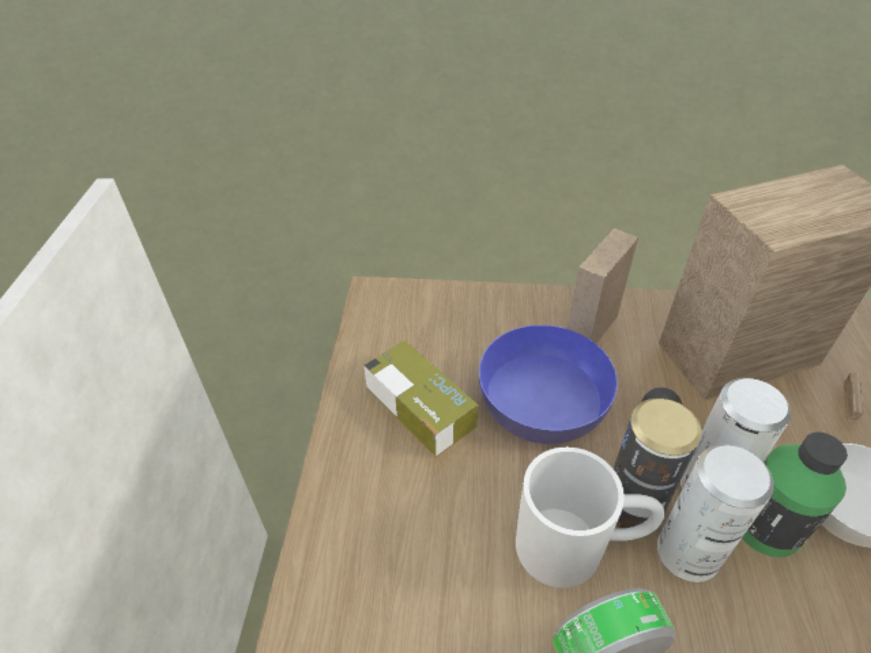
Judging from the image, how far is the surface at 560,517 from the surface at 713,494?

6.3 inches

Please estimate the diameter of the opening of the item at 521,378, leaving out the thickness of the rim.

5.4 inches

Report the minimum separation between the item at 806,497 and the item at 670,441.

2.5 inches

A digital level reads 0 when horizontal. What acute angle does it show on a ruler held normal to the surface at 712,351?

0°

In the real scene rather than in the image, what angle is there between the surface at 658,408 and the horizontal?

0°

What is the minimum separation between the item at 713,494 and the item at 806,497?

1.1 inches

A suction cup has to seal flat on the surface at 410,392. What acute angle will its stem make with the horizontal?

90°

